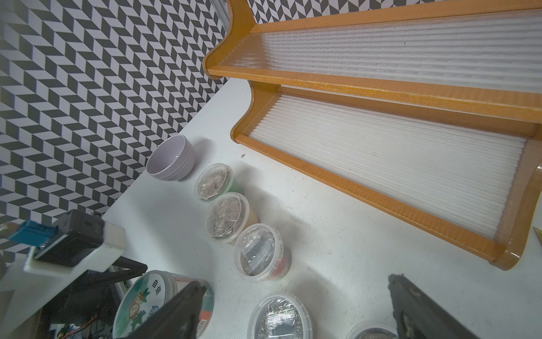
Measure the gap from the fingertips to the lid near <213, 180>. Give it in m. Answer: The lid near <213, 180> is 0.296 metres away.
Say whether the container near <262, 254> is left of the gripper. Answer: yes
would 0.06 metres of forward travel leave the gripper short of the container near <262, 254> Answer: yes
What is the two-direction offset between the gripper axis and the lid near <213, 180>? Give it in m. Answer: To line the gripper up with the lid near <213, 180> in its own frame, it should move 0.136 metres to the left and 0.076 metres down.
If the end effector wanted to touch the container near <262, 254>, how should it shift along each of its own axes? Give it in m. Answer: You'd move 0.030 metres to the left, 0.103 metres down and 0.113 metres forward.
